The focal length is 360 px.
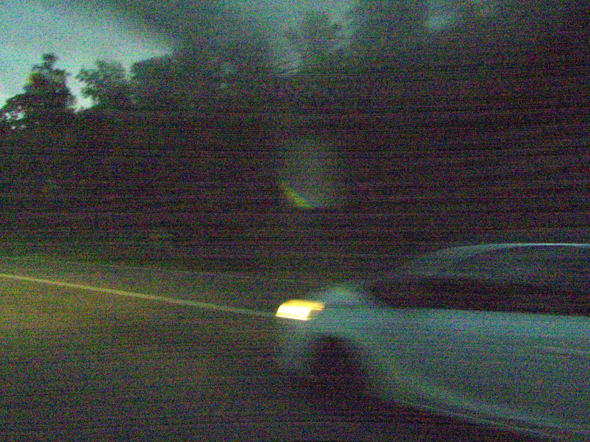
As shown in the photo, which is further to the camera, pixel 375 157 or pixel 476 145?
pixel 375 157

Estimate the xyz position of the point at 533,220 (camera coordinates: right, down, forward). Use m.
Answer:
(7.69, -0.01, 11.29)

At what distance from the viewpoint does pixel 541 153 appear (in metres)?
11.8

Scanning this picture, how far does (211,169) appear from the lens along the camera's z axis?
66.8ft

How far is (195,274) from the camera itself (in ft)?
39.9

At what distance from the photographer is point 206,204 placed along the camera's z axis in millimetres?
20413

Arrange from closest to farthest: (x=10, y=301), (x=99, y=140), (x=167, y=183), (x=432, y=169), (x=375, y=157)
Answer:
1. (x=10, y=301)
2. (x=432, y=169)
3. (x=375, y=157)
4. (x=167, y=183)
5. (x=99, y=140)

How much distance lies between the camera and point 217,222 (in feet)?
63.3

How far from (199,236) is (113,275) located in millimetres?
8185

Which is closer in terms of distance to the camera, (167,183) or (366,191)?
(366,191)

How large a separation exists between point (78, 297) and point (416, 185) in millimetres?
11619

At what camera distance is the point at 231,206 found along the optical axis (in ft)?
63.7

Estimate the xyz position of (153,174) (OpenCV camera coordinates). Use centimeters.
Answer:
(-890, -280, 2336)

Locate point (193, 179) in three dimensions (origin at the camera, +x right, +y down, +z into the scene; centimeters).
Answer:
(-587, -229, 2140)

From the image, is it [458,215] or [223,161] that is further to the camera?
[223,161]

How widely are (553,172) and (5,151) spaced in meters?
44.9

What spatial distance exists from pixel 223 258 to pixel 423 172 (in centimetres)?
928

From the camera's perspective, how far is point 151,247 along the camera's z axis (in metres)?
15.9

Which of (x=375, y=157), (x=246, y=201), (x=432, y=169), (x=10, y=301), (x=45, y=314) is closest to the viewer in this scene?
(x=45, y=314)

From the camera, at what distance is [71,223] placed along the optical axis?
28.7 metres

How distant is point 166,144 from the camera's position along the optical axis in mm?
23690

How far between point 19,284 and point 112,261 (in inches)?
271

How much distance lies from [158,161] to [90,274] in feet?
42.4
